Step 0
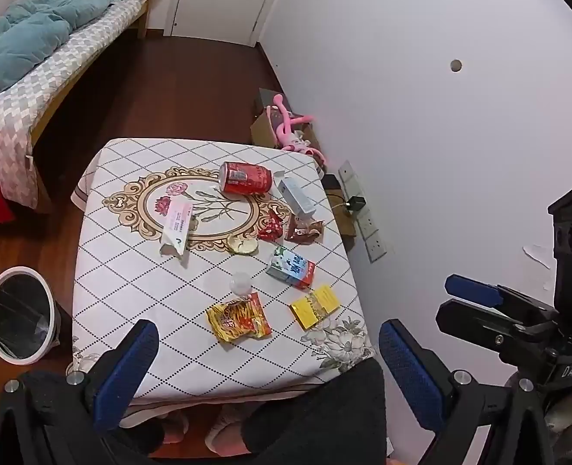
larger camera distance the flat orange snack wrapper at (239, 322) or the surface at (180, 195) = surface at (180, 195)
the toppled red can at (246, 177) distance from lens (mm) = 540
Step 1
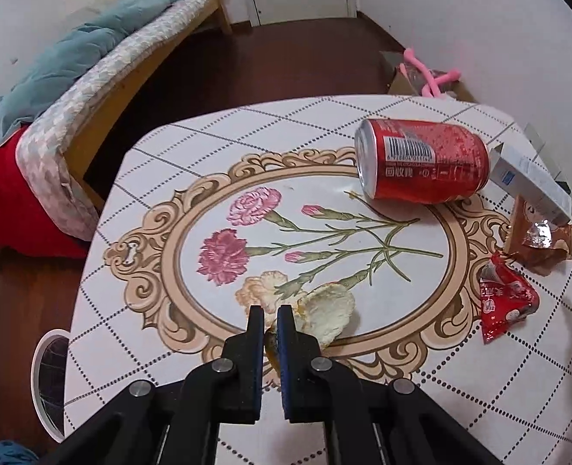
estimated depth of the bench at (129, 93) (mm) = 700
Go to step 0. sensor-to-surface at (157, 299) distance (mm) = 398
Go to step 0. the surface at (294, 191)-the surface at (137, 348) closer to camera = surface at (137, 348)
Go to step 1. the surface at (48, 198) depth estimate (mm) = 438
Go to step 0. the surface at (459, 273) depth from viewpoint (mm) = 654
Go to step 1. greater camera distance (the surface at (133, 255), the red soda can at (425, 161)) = surface at (133, 255)
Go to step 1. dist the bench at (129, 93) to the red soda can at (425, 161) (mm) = 923
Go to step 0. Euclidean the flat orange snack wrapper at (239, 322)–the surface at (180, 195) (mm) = 287
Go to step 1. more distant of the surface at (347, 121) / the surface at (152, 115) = surface at (152, 115)
